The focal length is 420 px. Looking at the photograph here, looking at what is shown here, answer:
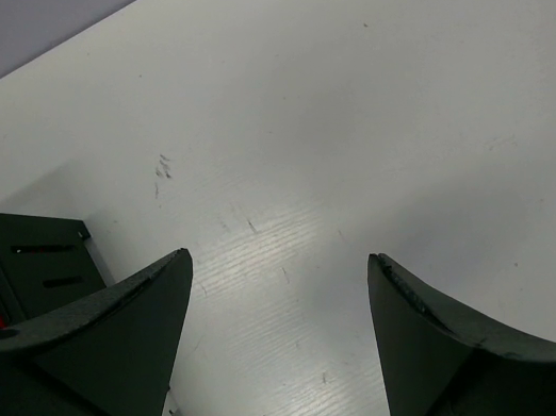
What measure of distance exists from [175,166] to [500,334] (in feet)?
1.23

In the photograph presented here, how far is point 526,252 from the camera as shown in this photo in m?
0.37

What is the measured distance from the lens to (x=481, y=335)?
75 mm

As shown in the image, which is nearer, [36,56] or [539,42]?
[539,42]

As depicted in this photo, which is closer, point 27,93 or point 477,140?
point 477,140

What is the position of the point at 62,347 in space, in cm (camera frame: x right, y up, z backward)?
(-3.6, -2.4, -7.1)

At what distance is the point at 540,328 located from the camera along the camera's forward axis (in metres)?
0.36

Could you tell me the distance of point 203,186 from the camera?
0.41 m

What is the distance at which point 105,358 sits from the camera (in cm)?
8.7

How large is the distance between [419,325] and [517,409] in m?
0.04

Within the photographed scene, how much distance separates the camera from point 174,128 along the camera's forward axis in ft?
1.38

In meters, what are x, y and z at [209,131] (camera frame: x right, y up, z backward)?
(-0.068, 0.076, -0.417)

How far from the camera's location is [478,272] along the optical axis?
375 mm

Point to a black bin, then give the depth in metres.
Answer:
[25,261], 0.314 metres

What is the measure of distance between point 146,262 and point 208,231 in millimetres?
69

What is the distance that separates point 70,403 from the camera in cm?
7.4

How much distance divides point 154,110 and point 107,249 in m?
0.15

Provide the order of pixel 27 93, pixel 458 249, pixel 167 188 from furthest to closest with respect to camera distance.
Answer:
pixel 27 93
pixel 167 188
pixel 458 249
